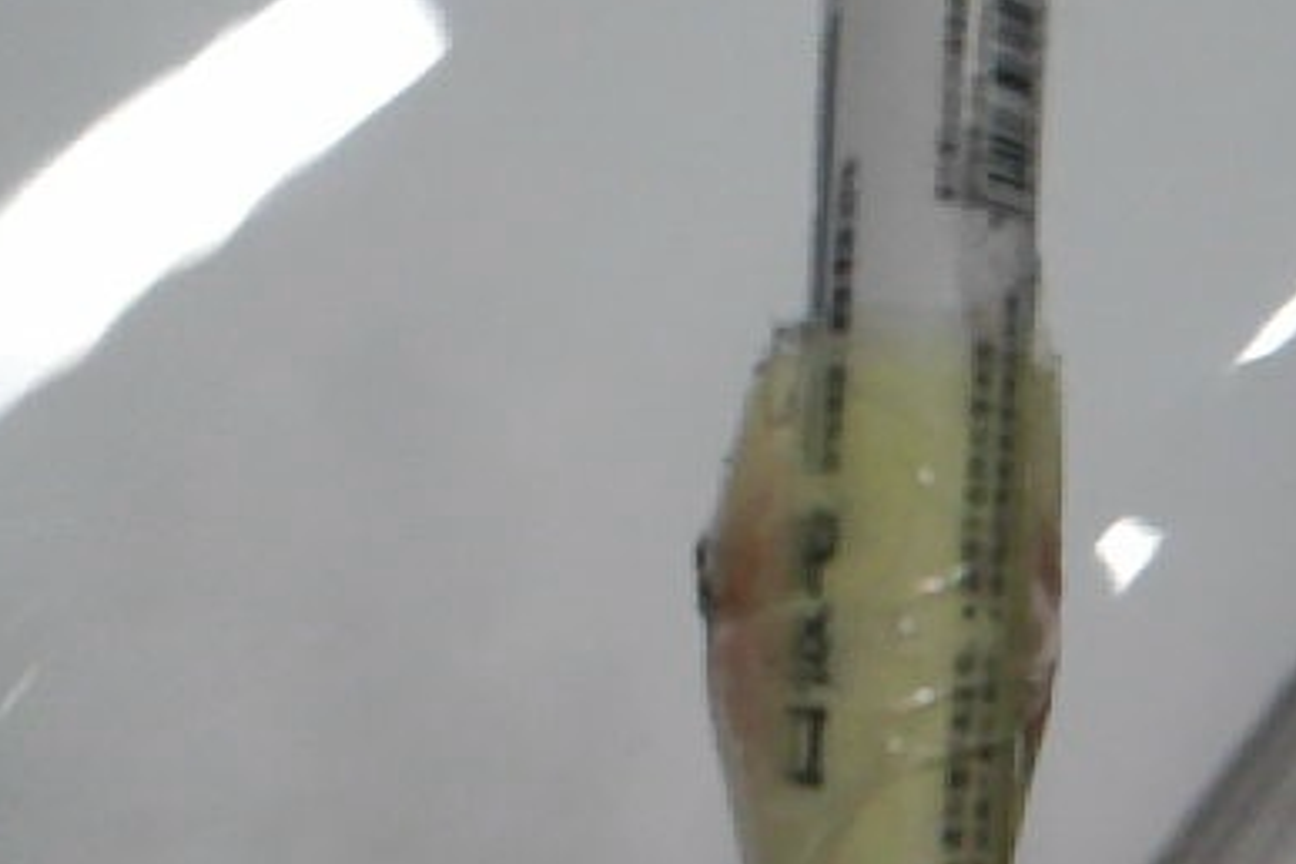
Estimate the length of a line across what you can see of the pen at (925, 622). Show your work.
Actual size ~ 2.3 cm
Endpoints: (711, 622), (1049, 622)
Apparent size = 1049 - 711 = 338 px
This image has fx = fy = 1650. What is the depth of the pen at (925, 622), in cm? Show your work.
Distance = focal length * actual size / apparent size = 1650 * 2.3 / 338 = 11.2 cm
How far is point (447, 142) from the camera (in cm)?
20.5
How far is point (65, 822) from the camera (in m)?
0.17
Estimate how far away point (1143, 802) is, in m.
0.21
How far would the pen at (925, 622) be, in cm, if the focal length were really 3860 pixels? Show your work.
Distance = focal length * actual size / apparent size = 3860 * 2.3 / 338 = 26.3 cm
